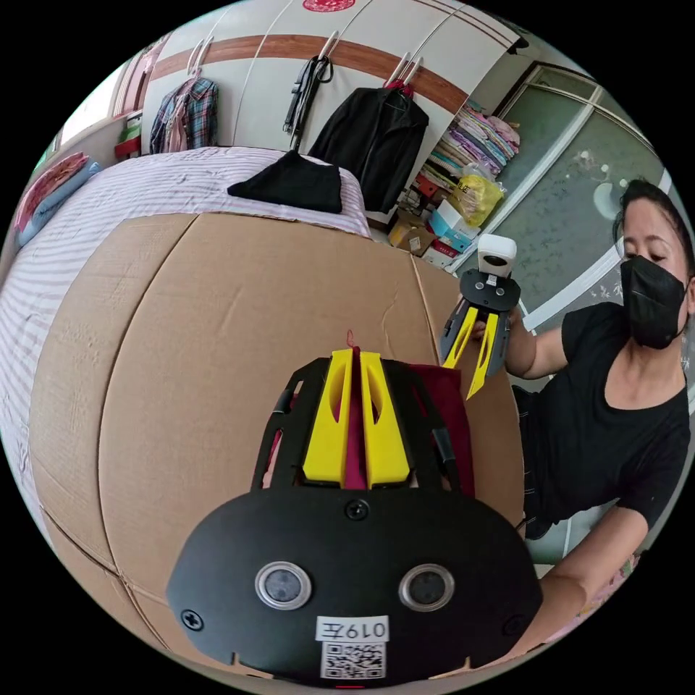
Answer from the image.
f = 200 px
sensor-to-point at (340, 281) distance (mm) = 425
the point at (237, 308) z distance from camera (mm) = 328
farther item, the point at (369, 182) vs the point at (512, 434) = point at (369, 182)
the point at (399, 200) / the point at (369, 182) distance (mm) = 600
